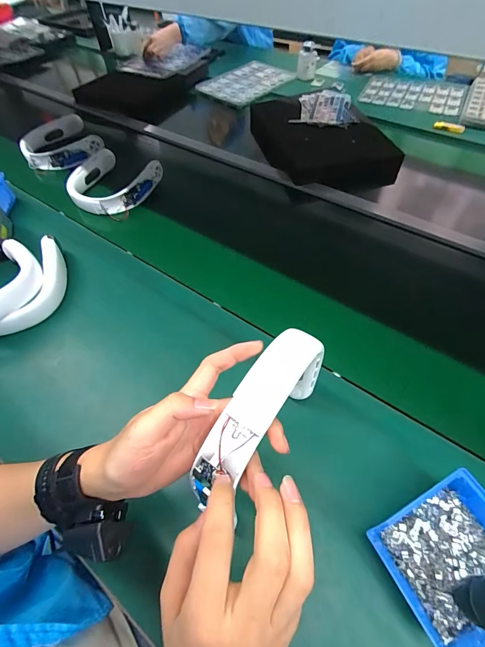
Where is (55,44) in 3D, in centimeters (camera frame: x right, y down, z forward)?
(-92.6, -138.3, 160.8)

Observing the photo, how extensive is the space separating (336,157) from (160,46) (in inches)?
35.74

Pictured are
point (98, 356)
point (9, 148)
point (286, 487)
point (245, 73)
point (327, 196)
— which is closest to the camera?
point (286, 487)

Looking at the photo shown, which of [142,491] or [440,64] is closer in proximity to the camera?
[142,491]

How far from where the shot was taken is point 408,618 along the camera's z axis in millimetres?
342

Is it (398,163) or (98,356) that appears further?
(398,163)

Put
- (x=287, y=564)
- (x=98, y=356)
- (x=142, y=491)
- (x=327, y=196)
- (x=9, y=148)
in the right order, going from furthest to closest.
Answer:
(x=9, y=148), (x=327, y=196), (x=98, y=356), (x=142, y=491), (x=287, y=564)

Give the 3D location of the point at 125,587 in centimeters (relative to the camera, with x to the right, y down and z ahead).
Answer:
(-13.7, 31.1, 38.2)

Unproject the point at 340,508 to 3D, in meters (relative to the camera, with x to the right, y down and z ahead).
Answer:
(0.123, 0.232, 0.406)

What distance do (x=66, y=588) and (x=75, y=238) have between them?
0.631 metres

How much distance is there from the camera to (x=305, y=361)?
0.315 metres

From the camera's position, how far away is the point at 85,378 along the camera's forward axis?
1.799ft

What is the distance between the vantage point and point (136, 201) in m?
0.812

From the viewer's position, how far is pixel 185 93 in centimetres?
120.8

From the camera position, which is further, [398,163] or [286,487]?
[398,163]

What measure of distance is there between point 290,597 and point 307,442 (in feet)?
0.887

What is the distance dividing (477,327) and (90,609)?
117.1cm

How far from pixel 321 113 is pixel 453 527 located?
1.036 m

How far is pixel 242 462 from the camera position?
0.283m

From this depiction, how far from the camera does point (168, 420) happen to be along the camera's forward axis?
259 mm

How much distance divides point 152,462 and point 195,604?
10.1 cm

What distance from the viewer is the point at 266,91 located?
119.4cm

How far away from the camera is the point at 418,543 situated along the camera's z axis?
36.7cm
